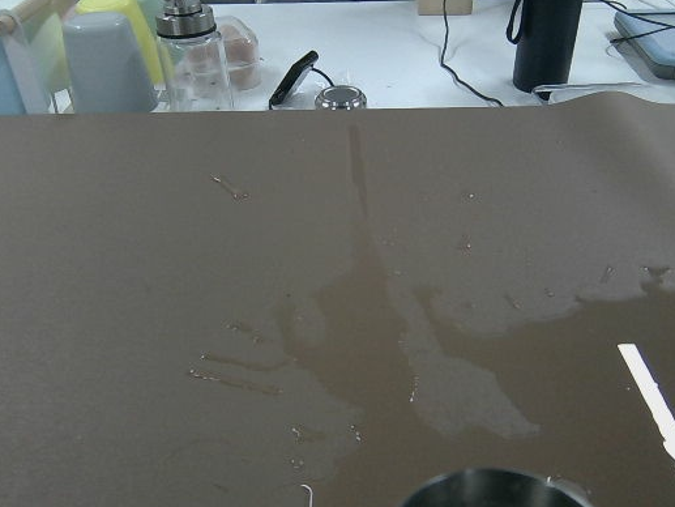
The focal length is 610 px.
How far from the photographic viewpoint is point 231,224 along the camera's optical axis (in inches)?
15.30

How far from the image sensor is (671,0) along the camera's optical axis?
102.8 centimetres

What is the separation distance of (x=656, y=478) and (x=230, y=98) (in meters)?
0.485

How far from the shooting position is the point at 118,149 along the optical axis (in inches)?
18.62

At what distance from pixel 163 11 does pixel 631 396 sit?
483mm

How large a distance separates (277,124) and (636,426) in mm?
350

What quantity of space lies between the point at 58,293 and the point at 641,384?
305mm

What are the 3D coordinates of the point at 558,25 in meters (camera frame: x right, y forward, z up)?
(0.266, 0.717, 0.275)

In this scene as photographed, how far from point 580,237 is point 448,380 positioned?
0.144 metres

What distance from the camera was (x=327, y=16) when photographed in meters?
1.051

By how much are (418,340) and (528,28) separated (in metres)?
0.572

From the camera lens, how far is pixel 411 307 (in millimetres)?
322

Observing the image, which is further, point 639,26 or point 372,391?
point 639,26

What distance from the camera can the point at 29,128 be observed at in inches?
19.93

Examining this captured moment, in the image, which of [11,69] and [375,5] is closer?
[11,69]

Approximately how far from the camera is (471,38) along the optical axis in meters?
0.940

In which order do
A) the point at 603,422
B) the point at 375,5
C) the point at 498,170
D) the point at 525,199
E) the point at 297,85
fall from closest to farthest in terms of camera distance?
1. the point at 603,422
2. the point at 525,199
3. the point at 498,170
4. the point at 297,85
5. the point at 375,5

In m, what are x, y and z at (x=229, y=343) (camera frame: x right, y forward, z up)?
(-0.054, 0.308, -0.045)

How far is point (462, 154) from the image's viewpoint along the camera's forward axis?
1.469ft

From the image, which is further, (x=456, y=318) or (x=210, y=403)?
(x=456, y=318)

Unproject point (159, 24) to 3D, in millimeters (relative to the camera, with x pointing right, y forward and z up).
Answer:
(-154, 536, 200)

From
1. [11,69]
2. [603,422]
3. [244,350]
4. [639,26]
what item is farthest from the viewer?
[639,26]

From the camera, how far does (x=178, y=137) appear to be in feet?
1.592
